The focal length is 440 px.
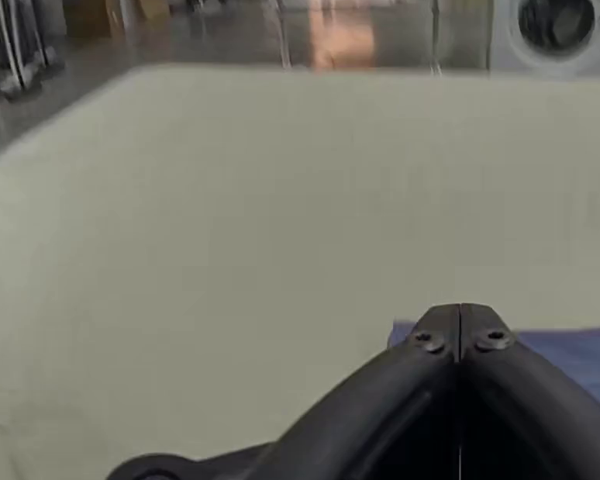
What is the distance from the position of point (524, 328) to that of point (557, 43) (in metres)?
1.866

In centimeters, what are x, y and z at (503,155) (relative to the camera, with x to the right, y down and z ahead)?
(25.6, -10.3, 50.8)

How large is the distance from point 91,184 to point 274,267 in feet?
1.104

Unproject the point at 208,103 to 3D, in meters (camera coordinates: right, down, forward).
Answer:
(-0.177, -0.236, 0.785)

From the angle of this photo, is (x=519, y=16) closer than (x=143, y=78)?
No

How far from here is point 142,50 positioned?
383.2 cm

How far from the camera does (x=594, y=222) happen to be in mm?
377

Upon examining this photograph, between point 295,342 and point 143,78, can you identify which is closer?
point 295,342

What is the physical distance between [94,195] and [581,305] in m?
0.580

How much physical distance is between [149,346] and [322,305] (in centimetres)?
15.4

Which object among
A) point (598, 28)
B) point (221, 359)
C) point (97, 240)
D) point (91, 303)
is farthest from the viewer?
point (598, 28)

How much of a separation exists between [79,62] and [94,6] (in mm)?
1298

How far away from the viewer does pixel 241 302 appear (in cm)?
39.7

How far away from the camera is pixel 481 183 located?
18.51 inches

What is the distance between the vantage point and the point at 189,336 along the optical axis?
14.72 inches

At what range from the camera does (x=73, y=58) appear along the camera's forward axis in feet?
13.085

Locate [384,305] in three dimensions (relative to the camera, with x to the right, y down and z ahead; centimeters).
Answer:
(6.7, 5.5, 36.5)

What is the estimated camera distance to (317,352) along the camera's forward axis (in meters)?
0.343

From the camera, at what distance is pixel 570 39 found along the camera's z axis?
155.8 centimetres

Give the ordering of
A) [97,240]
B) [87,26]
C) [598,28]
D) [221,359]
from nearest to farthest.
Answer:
[221,359] < [97,240] < [598,28] < [87,26]

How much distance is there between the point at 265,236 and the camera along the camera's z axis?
0.462 m

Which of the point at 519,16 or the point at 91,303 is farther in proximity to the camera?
the point at 519,16

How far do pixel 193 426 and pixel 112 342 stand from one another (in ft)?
0.387
